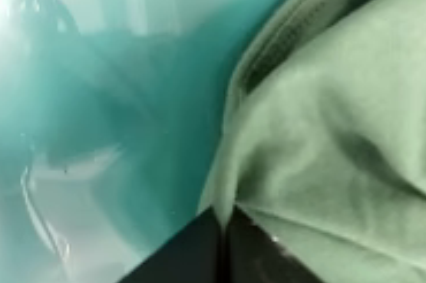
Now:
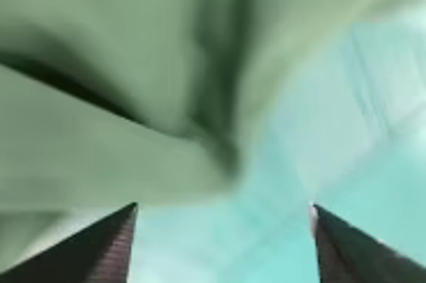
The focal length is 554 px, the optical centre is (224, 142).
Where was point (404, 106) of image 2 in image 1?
out of view
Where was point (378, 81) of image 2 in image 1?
out of view
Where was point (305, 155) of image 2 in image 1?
out of view
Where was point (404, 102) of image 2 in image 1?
out of view
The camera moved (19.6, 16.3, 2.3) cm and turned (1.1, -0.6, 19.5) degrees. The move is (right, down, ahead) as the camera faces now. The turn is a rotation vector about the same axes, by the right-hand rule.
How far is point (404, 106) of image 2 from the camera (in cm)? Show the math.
Same point in image 1: out of view, so can't triangulate
Depth by eye ≈ 38.1 cm
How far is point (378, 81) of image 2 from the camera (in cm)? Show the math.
Same point in image 1: out of view, so can't triangulate
Depth by eye ≈ 36.9 cm
